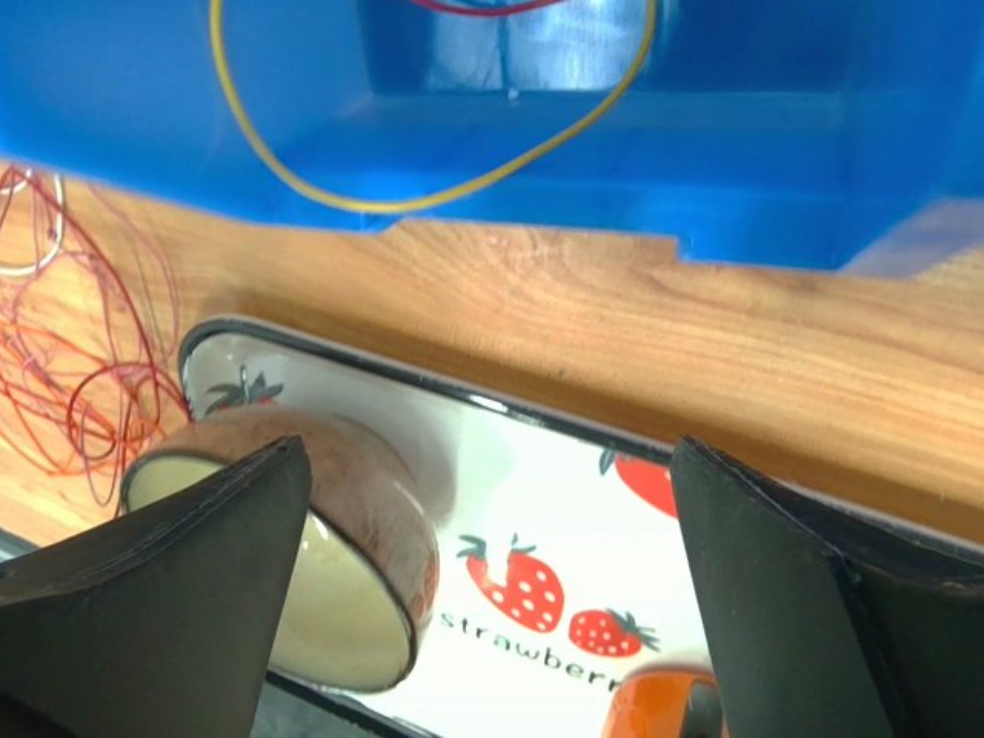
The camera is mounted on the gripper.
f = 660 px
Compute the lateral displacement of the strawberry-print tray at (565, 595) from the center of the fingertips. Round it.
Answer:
3 cm to the right
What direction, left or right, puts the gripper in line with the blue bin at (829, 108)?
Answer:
Right
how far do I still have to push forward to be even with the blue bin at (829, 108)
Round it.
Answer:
6 cm
